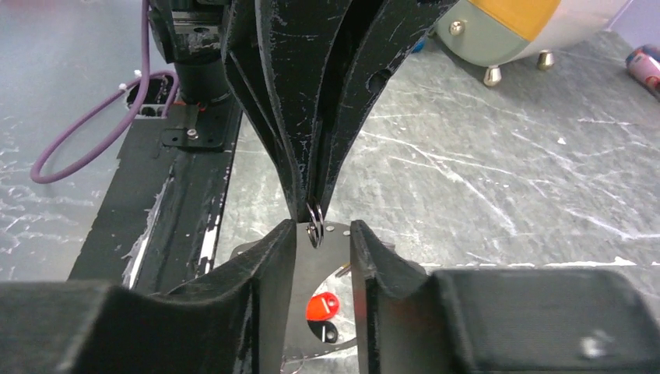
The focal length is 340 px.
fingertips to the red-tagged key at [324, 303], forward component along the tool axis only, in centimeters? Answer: 2.7 centimeters.
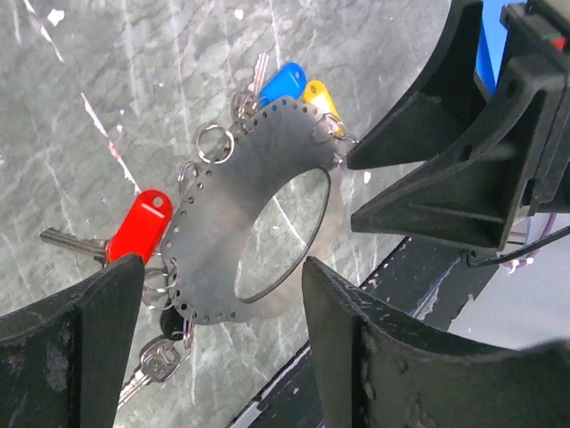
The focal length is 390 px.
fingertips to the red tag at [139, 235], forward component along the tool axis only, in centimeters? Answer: 4.2 centimeters.
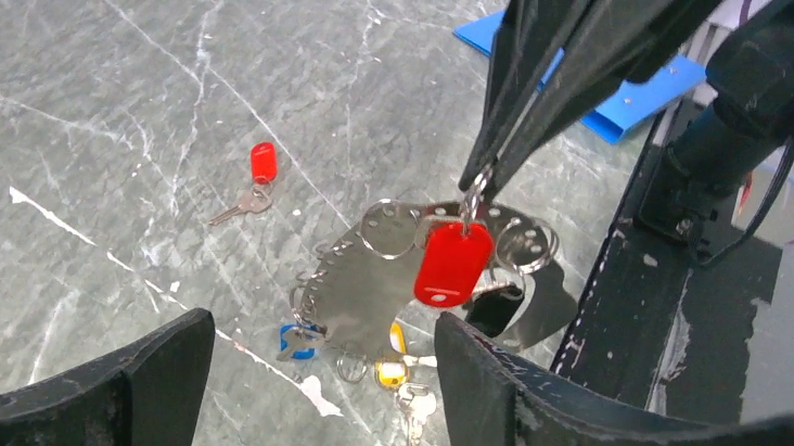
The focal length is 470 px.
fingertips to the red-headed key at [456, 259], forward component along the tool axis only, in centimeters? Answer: 2.6 centimeters.
